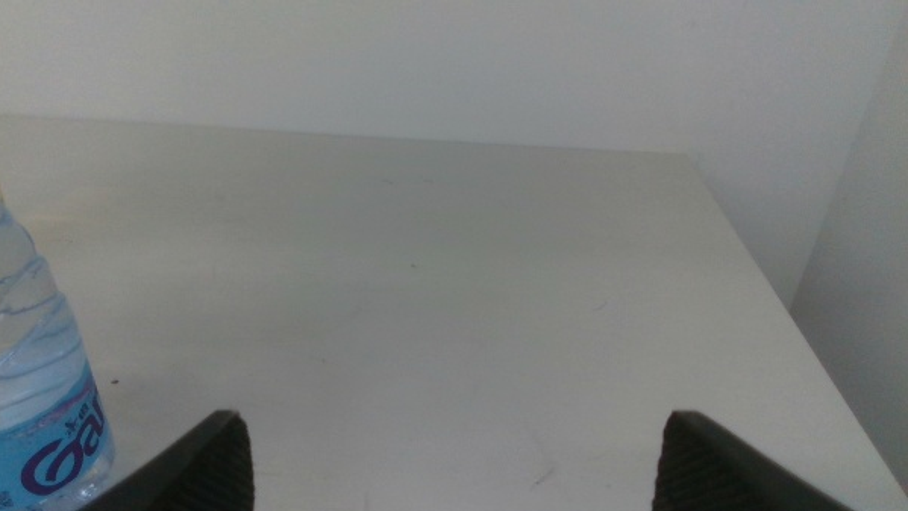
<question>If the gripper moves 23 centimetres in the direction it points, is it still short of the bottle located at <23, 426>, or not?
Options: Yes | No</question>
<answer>No</answer>
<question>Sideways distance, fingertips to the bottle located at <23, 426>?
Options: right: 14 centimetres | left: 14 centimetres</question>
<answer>left: 14 centimetres</answer>
